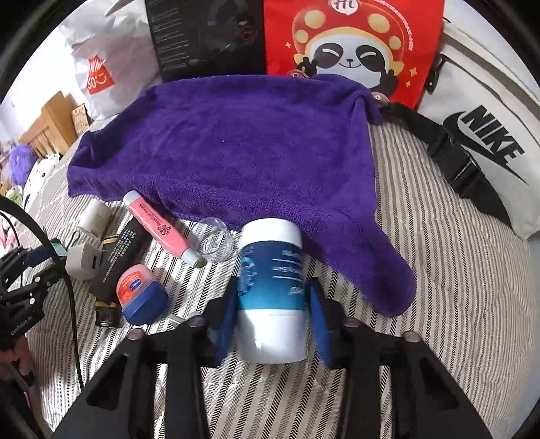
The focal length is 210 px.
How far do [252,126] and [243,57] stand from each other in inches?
6.03

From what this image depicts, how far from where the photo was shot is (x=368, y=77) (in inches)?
7.90

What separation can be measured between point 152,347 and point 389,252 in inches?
5.01

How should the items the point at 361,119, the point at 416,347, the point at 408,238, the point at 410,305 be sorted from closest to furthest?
the point at 416,347, the point at 410,305, the point at 408,238, the point at 361,119

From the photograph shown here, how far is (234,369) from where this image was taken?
0.340 feet

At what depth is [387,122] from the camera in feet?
0.75

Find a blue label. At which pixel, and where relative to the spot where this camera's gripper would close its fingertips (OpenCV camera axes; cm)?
[272, 294], offset (-0.2, -0.6, -3.6)

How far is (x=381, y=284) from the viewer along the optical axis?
110 mm

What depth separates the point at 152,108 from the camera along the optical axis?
0.25 m

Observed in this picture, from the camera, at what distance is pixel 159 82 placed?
290 millimetres

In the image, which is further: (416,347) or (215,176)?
(215,176)

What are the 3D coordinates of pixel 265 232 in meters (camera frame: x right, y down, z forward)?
(-0.005, 0.001, 0.109)

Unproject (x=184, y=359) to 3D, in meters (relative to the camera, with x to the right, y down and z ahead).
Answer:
(-0.030, 0.043, 0.054)

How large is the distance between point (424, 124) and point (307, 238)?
0.807ft

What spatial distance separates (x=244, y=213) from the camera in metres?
0.12

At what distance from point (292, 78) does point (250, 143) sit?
0.384 ft

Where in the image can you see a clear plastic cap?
(212, 243)

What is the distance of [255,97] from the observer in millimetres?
238

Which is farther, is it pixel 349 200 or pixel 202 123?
pixel 202 123
